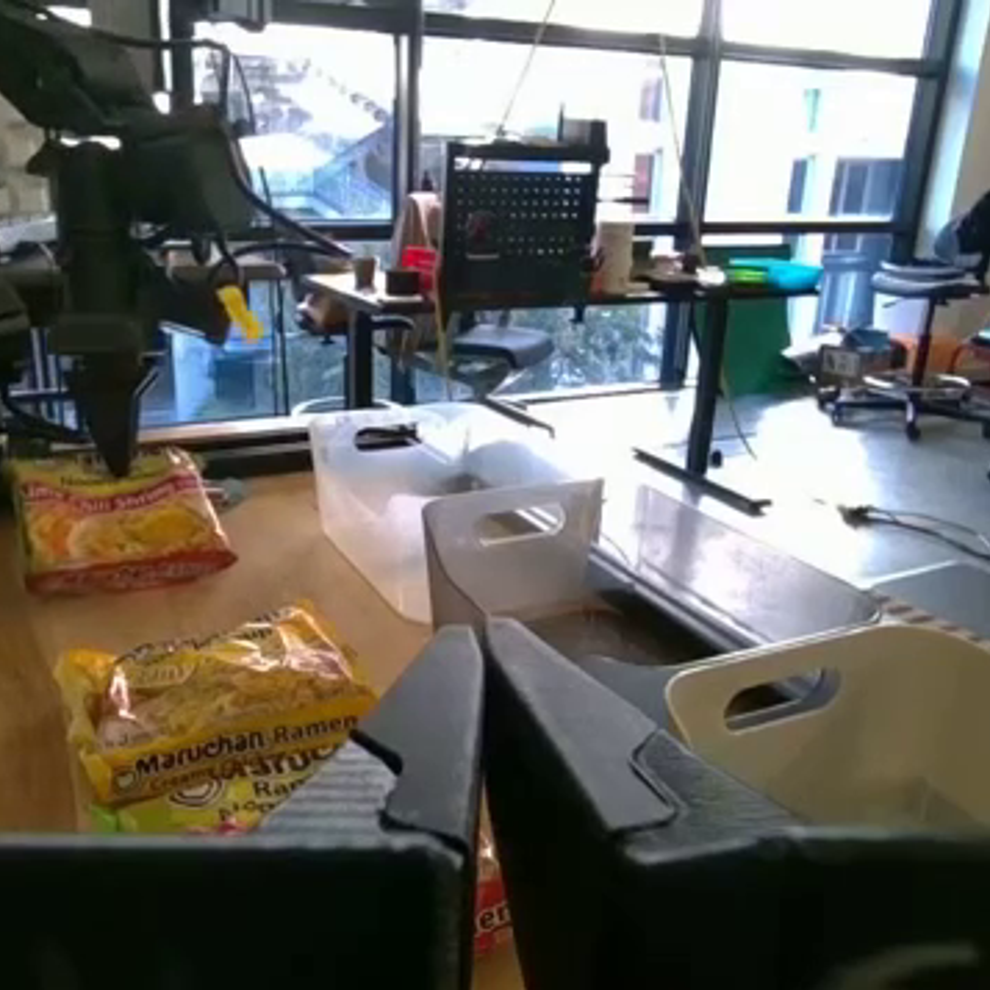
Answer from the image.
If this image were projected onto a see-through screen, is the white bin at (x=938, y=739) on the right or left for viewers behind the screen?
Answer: Left.
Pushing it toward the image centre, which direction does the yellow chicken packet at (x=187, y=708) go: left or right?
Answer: Right.
